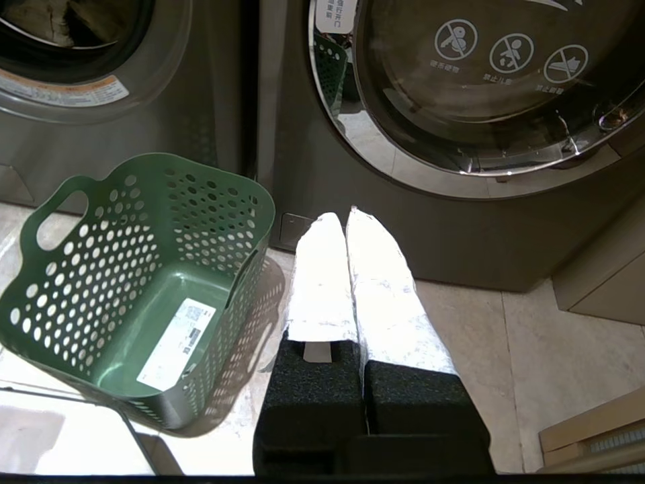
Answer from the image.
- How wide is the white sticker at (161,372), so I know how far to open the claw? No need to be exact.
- 6 centimeters.
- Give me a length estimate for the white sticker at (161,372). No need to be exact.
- 16 centimeters.
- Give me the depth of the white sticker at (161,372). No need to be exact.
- 73 centimeters.
